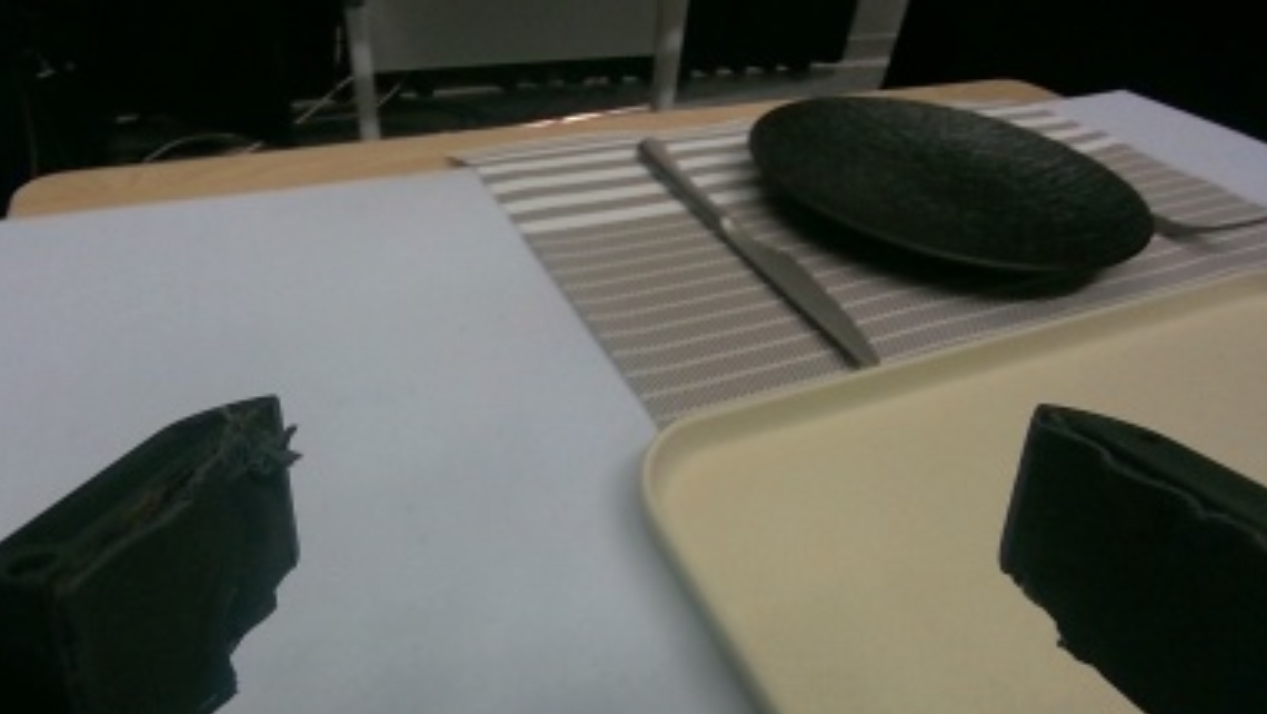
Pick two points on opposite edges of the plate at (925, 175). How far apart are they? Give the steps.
Real size ≈ 20.3 cm
Edges: (752, 144), (1151, 224)
Apparent size = sqrt((1151 - 752)^2 + (224 - 144)^2) = 407 px
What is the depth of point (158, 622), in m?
0.06
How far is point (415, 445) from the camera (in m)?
0.24
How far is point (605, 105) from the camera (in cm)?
214.2
